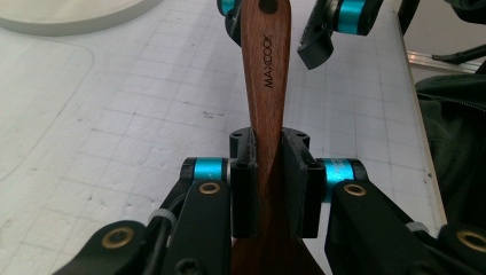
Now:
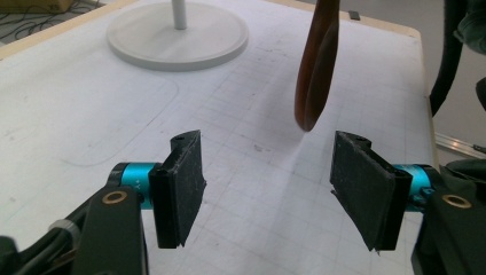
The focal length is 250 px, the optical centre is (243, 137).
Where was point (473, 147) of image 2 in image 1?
[432, 57]
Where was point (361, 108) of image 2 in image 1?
hidden
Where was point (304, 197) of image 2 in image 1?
hidden
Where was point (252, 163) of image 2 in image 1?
[204, 135]
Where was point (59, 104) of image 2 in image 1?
out of view
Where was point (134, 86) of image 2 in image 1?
[31, 63]
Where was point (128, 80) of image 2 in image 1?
[21, 57]
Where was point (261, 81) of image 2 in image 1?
[201, 26]
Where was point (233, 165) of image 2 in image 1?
[180, 144]
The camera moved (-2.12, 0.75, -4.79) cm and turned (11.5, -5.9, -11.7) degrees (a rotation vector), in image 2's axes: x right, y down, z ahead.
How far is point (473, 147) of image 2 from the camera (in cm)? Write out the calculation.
In image 1: (432, 57)
Lens distortion: small
Corrected for the turn = (432, 57) rotated by (-11.5, 5.9, 11.7) degrees = (478, 149)
Shift in x = 478 - 473 = 5 px, too small to triangulate
Depth: about 121.4 cm
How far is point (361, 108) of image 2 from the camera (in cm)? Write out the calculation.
In image 1: hidden, so can't triangulate
Depth: about 29.7 cm
